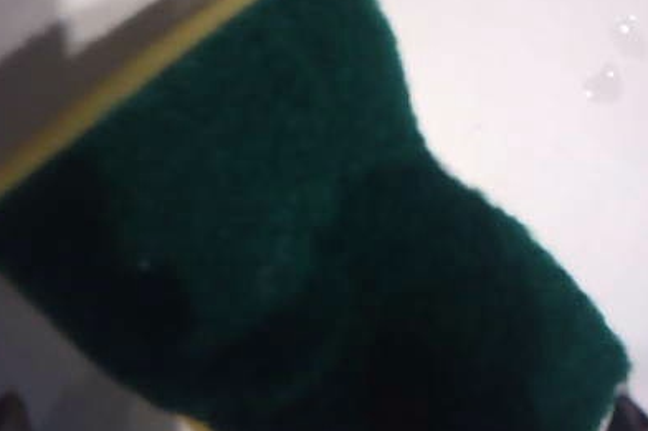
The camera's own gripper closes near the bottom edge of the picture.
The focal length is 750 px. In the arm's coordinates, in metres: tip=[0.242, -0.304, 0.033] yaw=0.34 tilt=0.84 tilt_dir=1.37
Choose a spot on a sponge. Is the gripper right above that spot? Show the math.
Sponge: at (237, 223)
Going straight down, the gripper lands at: (263, 398)
Offset right in the image ≈ -0.007 m
Offset up in the image ≈ 0.026 m
Image right, in the arm's axes = (cos(yaw), sin(yaw)) = (cos(0.34), sin(0.34)) = (0.943, 0.333)
Image up, in the arm's axes = (-sin(yaw), cos(yaw)) = (-0.333, 0.943)
Move = offset right · image right + offset up · image up = -0.007 · (0.943, 0.333) + 0.026 · (-0.333, 0.943) = (-0.015, 0.022) m
New position = tip + move = (0.242, -0.304) + (-0.015, 0.022) = (0.227, -0.282) m
Length of the move = √((-0.015)² + 0.022²) = 0.027 m
Lined up (within 0.02 m)? 0.027 ≥ 0.02, so no
